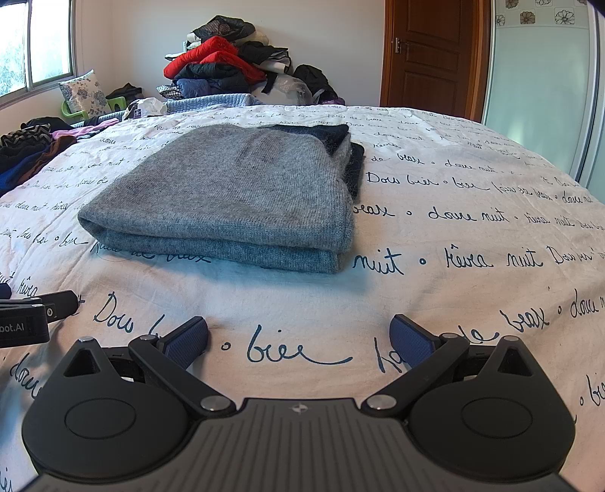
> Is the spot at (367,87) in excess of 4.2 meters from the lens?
no
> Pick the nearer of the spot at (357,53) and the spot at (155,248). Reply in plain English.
It looks like the spot at (155,248) is nearer.
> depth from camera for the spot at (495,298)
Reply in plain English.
Depth: 0.149 meters.
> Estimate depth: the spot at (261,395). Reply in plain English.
Approximately 0.112 meters.
